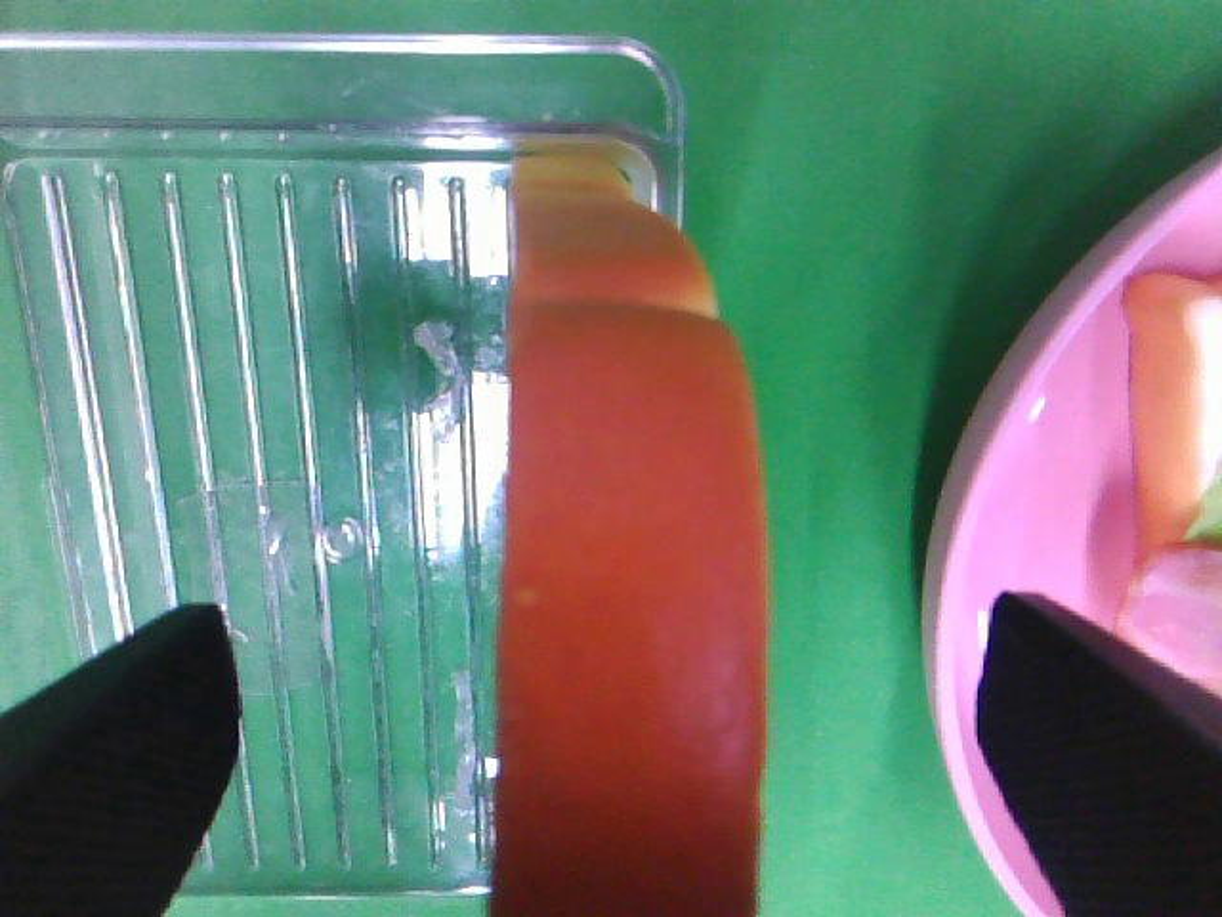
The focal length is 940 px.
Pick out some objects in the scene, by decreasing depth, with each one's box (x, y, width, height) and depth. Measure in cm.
pink bowl: [924, 153, 298, 762], 19.9 cm
clear plastic tray: [0, 34, 684, 860], 19.0 cm

